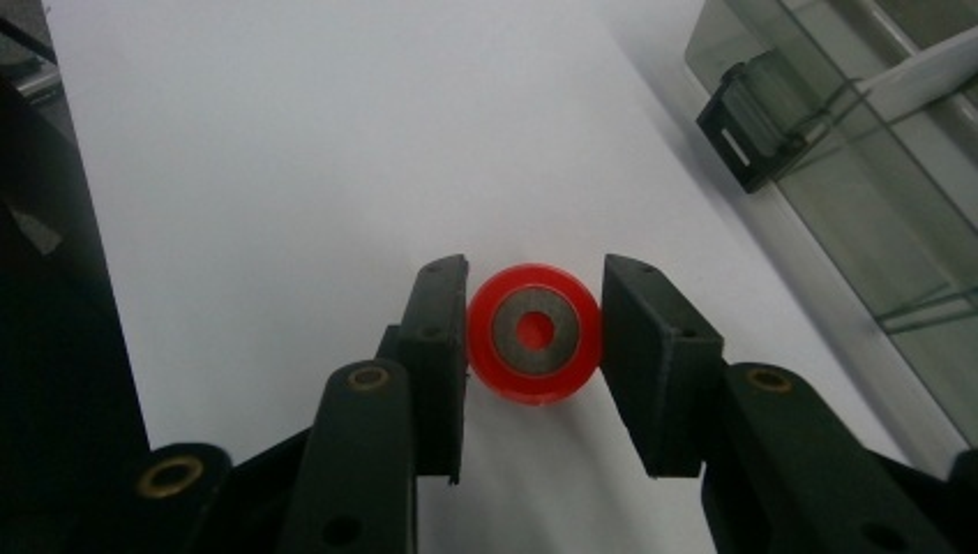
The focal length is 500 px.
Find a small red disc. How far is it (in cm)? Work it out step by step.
Pixel: (533, 315)
Edge pixels: (535, 264), (535, 405)
Size in pixels = 405 - 264 = 141 px
Actual size ≈ 2.5 cm
Distance = focal length * actual size / size in pixels = 500 * 2.5 / 141 = 8.9 cm
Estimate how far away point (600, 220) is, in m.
0.145
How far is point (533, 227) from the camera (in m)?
0.145
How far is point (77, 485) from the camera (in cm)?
13.8
